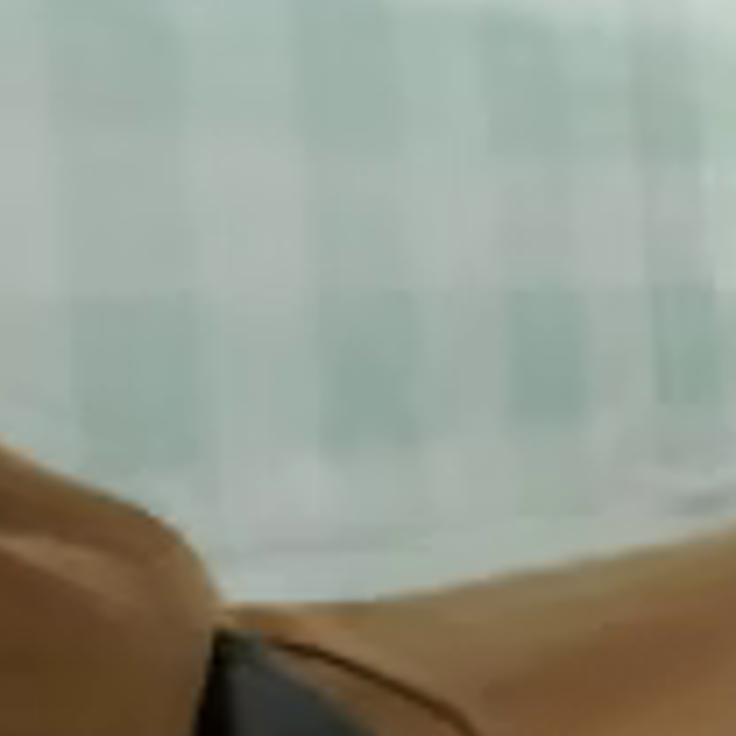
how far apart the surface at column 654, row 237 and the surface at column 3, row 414 0.257m
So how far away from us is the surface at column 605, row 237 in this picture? 0.514m
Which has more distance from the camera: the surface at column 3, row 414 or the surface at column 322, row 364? The surface at column 322, row 364
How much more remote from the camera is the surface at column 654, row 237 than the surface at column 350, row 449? 0.117m
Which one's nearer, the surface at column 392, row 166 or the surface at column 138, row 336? The surface at column 138, row 336
